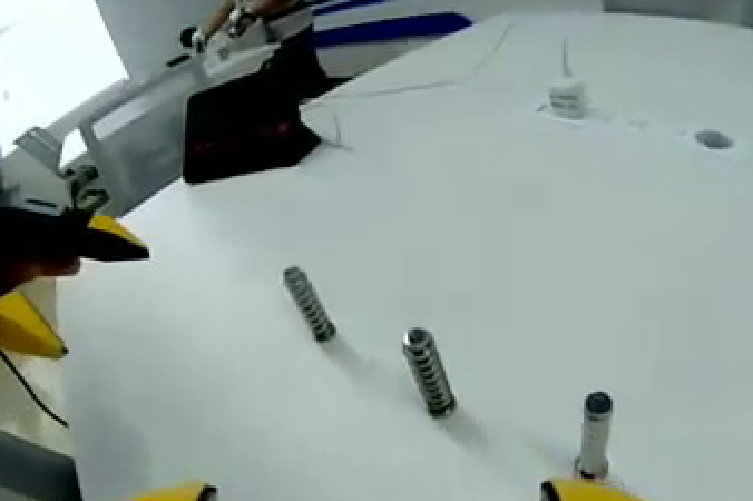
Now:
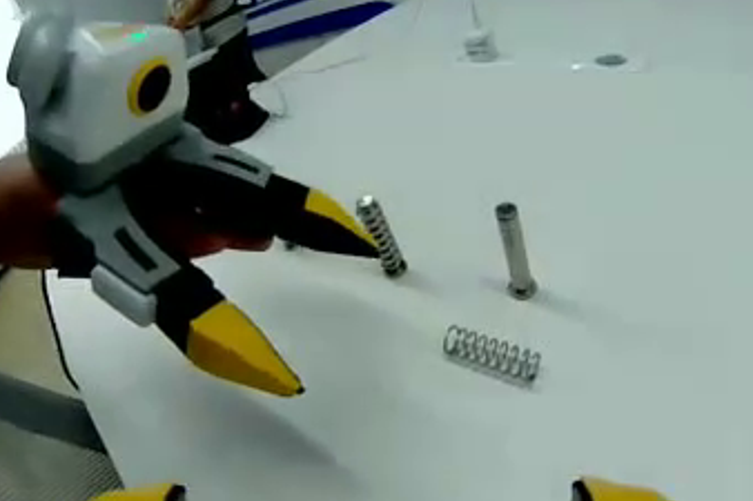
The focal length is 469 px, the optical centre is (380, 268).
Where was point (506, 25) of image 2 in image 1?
[596, 74]
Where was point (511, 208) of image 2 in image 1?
[605, 401]
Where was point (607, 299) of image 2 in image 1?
[682, 500]
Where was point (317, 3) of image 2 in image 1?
[388, 7]
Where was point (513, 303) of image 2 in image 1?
hidden
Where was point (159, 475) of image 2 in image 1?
out of view
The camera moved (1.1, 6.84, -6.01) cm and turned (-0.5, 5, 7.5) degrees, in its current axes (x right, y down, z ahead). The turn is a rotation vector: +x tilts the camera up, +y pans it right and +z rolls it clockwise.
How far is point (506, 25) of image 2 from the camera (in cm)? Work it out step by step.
In image 1: (596, 74)
Lens distortion: too large to triangulate
Estimated depth ≈ 65.8 cm
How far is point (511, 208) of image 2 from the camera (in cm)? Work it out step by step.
In image 1: (605, 401)
Lens distortion: too large to triangulate
Estimated depth ≈ 22.7 cm
